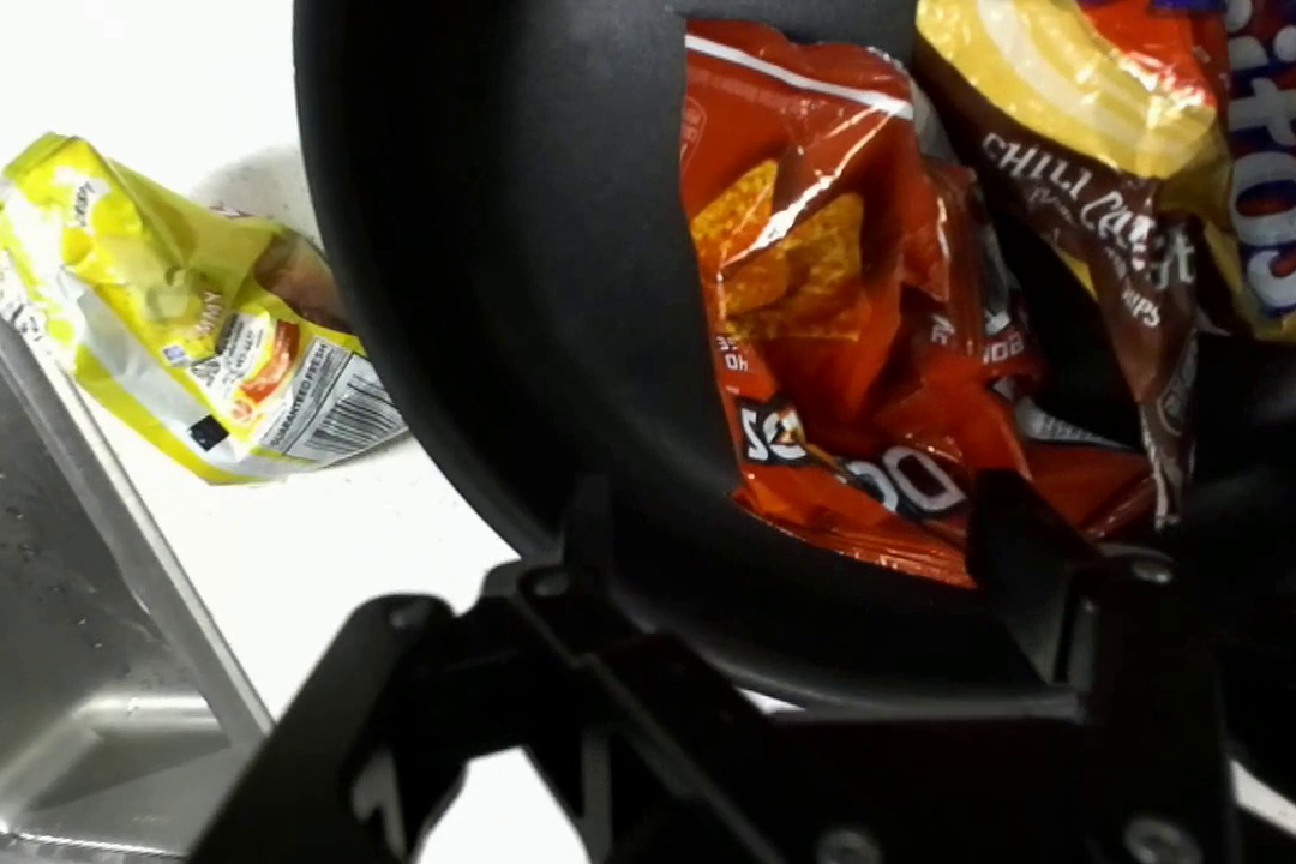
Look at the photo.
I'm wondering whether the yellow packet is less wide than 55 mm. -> Nope
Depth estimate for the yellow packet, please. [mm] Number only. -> 260
